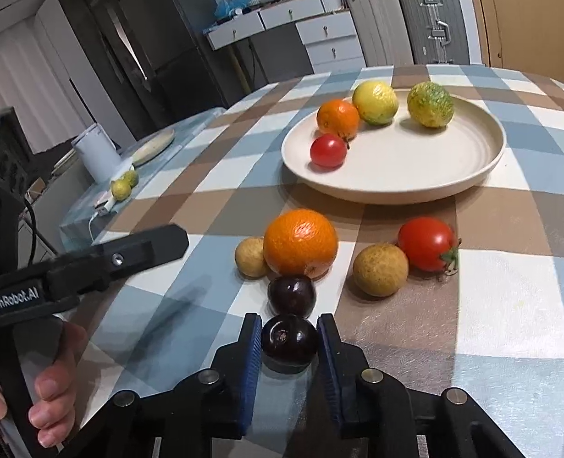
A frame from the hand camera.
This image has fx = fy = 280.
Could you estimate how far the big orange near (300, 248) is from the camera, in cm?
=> Somewhere near 13.9 cm.
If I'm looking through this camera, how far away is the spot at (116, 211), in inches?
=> I'd estimate 25.7 in.
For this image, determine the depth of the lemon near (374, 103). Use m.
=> The camera is 0.244 m from the lemon near (374, 103).
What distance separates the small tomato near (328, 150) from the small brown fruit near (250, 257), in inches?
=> About 4.5 in apart.
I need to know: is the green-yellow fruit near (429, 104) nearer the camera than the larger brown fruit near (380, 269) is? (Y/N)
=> N
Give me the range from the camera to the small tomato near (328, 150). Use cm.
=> Depth: 22.2 cm.
